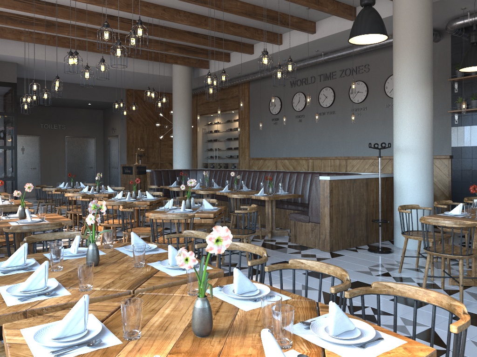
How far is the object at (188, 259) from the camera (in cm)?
149.7
